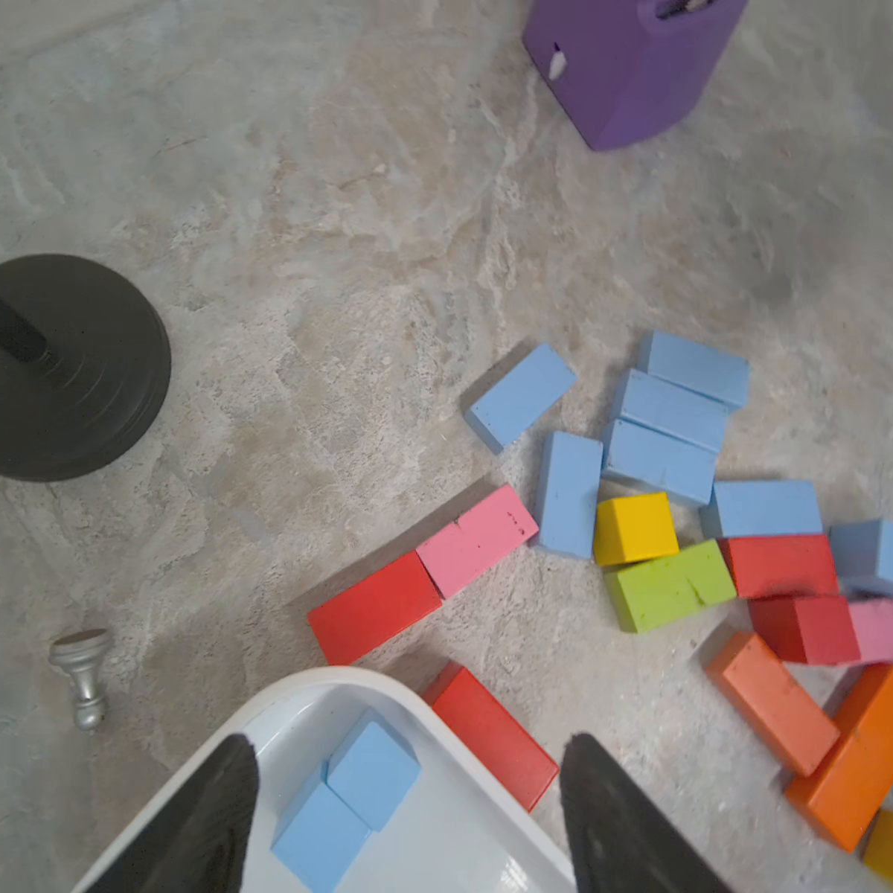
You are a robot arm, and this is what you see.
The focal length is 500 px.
If the light blue building block at column 539, row 379 is nudged a bit to the left in the camera view, does the horizontal gap between it and the red block at column 380, row 606 shrink? Yes.
A tray lid slides in from the camera's right side. Which is hidden last: the red block at column 380, row 606 or the light blue building block at column 539, row 379? The red block.
For a loop over y counting up from 0 in top-left-origin pixel coordinates, which is reached first, the red block at column 380, row 606 or the light blue building block at column 539, row 379? The light blue building block.
